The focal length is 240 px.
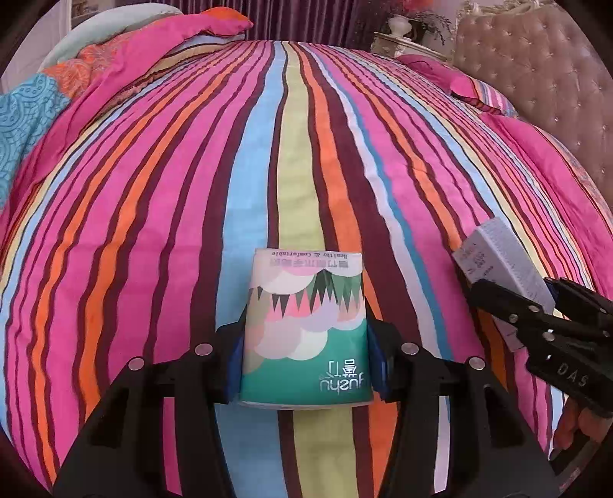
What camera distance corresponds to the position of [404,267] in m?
0.144

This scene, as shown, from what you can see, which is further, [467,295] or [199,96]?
[199,96]

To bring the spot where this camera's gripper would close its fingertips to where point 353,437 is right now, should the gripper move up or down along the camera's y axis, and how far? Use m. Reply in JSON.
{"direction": "down", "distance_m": 0.057}

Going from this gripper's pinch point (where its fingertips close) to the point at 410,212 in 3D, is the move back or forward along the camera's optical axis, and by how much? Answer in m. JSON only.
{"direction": "forward", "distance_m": 0.043}

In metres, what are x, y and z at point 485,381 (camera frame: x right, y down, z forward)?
(0.058, 0.043, 0.051)

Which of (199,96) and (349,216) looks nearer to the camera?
(349,216)

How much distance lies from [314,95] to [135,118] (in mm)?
262

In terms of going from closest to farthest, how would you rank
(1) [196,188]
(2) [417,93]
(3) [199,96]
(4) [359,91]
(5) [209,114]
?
(1) [196,188], (5) [209,114], (3) [199,96], (4) [359,91], (2) [417,93]

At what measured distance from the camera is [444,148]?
25.8 centimetres

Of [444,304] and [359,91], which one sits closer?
[444,304]

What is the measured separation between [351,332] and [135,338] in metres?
0.114

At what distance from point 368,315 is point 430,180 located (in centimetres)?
17.3

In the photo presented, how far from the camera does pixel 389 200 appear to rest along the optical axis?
0.176m

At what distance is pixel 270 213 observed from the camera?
0.505ft

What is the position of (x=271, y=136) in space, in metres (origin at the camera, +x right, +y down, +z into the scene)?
(-0.033, -0.108, 0.206)

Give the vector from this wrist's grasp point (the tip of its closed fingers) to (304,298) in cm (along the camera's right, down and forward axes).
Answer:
(-0.1, -1.5, -3.4)

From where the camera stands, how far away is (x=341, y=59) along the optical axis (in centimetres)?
53.9

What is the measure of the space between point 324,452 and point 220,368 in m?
0.069

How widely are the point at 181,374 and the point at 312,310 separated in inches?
2.22

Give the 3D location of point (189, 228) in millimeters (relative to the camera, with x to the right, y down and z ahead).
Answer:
(-76, -14, 140)

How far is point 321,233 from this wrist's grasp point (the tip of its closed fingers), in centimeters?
5.1

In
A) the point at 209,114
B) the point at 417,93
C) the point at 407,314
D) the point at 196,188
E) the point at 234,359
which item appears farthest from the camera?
the point at 417,93

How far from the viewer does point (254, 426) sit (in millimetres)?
85

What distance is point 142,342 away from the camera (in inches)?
3.83

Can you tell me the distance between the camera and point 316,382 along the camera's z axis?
0.079 meters

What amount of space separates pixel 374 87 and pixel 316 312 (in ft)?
1.535

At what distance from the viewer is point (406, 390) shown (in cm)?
6.0
